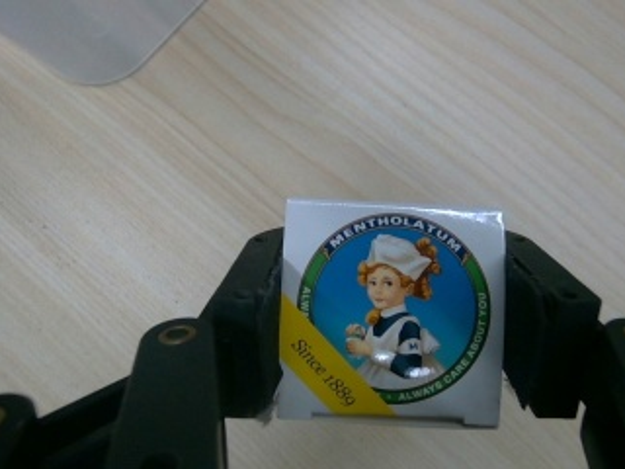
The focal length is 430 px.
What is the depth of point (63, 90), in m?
0.187
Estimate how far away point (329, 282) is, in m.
0.086
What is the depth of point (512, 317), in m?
0.083
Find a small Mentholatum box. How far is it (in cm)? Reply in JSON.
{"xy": [393, 286], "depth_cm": 8.5}
